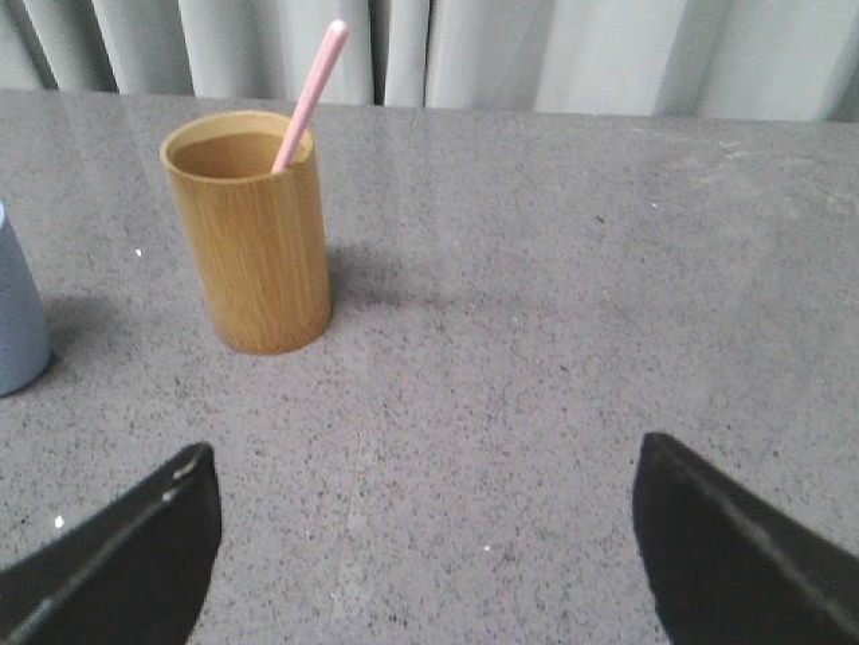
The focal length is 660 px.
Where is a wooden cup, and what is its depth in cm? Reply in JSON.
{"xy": [251, 221], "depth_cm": 35.2}
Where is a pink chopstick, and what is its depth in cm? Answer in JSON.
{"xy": [338, 32], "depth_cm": 27.8}
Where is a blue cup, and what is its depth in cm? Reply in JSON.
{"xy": [24, 346], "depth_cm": 38.9}
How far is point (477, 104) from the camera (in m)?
0.701
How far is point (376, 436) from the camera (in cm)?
37.9
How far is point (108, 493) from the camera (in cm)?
35.0
